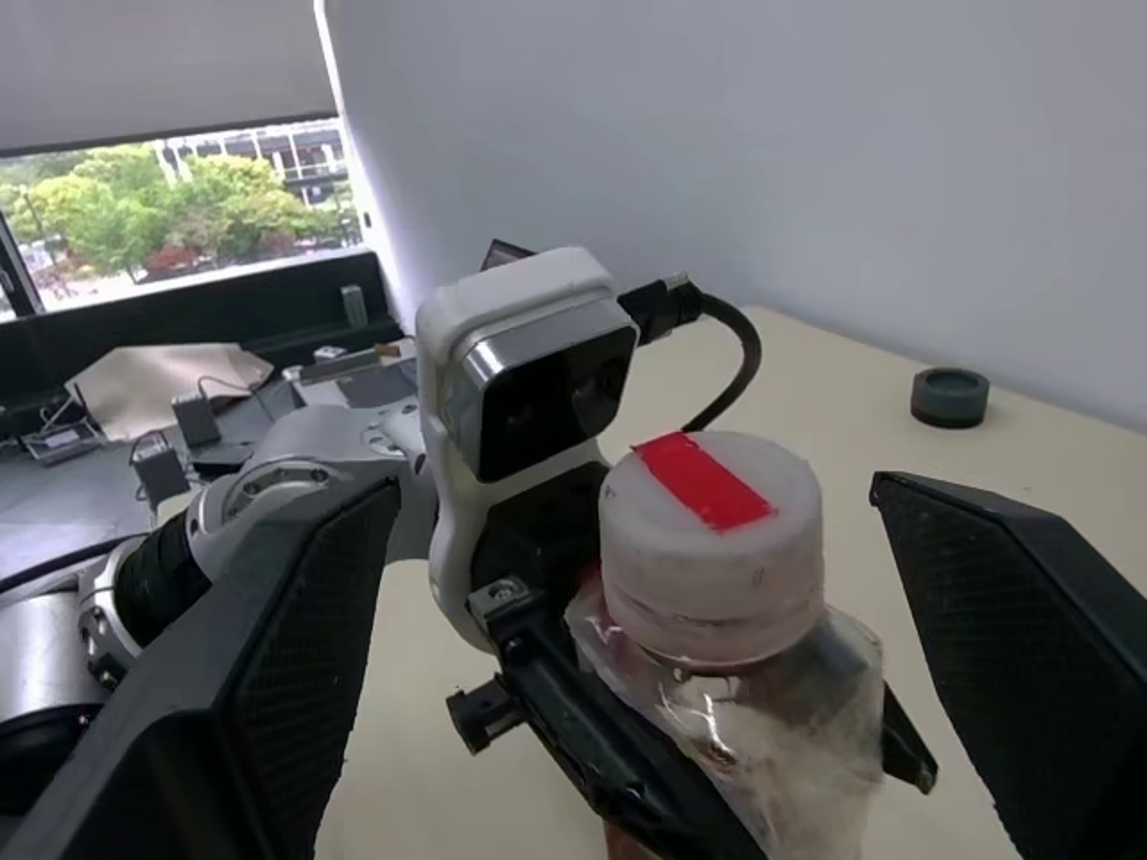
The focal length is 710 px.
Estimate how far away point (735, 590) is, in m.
0.10
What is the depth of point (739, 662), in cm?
11.2
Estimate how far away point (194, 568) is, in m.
0.27
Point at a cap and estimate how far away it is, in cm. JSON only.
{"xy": [712, 515], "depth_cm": 10.7}
